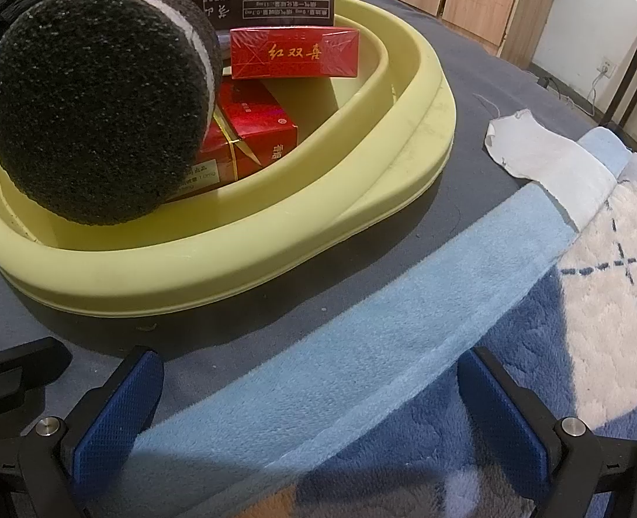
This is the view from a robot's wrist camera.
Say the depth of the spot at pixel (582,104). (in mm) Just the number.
1465

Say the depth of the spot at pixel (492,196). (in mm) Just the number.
151

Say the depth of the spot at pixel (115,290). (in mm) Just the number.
80

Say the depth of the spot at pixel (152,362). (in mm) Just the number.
94

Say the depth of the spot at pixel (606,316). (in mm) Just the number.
120

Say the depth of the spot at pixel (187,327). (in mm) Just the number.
112

